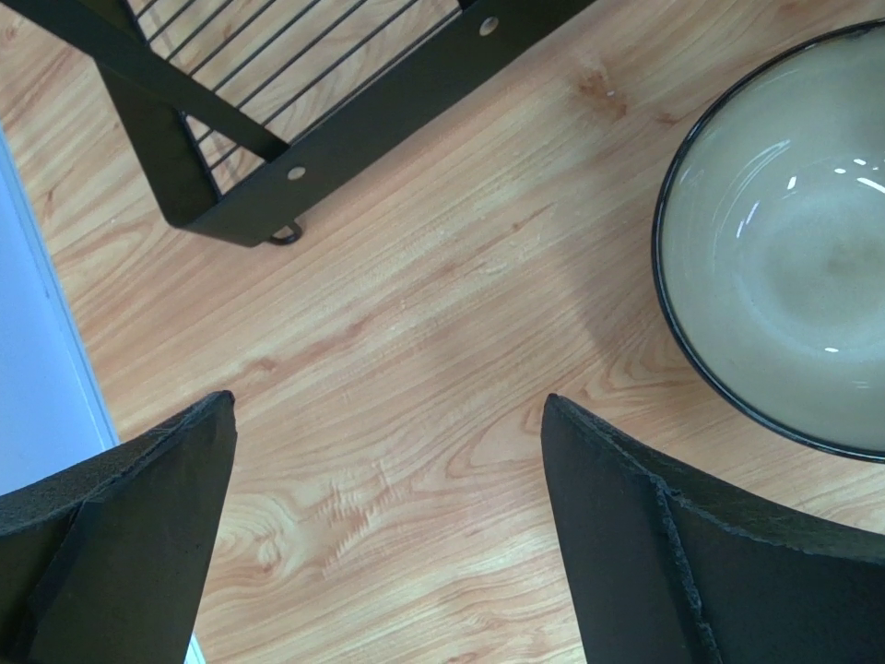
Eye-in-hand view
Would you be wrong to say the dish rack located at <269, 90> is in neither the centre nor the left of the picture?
yes
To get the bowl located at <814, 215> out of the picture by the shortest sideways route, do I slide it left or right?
right
